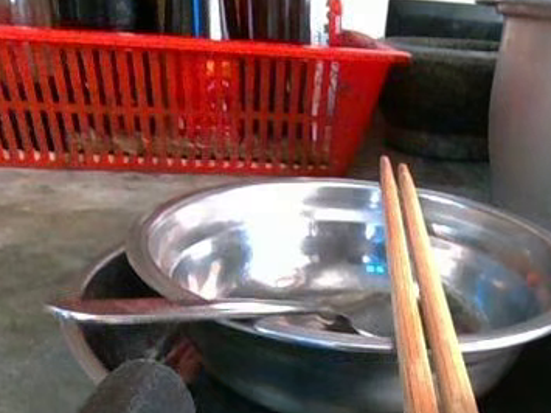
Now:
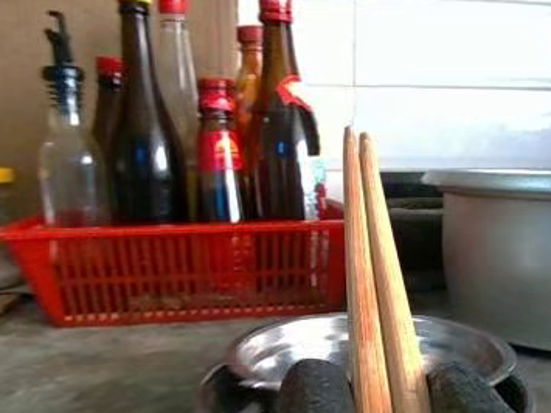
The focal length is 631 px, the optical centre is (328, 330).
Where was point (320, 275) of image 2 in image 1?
[324, 126]
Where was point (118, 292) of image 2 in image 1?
[55, 124]
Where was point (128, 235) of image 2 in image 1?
[63, 42]
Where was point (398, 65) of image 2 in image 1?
out of view
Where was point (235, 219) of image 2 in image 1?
[215, 35]
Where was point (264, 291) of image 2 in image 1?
[248, 140]
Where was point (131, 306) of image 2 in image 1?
[72, 145]
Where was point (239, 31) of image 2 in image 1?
out of view
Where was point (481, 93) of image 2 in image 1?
out of view
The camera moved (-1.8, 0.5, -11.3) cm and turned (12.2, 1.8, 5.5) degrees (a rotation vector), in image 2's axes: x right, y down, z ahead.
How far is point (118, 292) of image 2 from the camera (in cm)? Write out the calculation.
Same point in image 1: (55, 124)
Lens distortion: small
Without the rotation = (55, 124) rotated by (-12.2, -1.8, -5.5) degrees = (31, 290)
Parallax in x = 31 − 118 = -87 px
Pixels from centre = 31 − 328 = -297 px
Depth = (focal length × move right − pixels from centre × move ahead) / parallax = (631 × (-1.8) − (-297) × (-11.3)) / (-87) = (-1135.8 − 3356.1) / (-87) = -4491.9 / (-87) = 51.6 cm
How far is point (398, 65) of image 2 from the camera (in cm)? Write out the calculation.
Same point in image 1: out of view, so can't triangulate
Depth by eye ≈ 72.2 cm
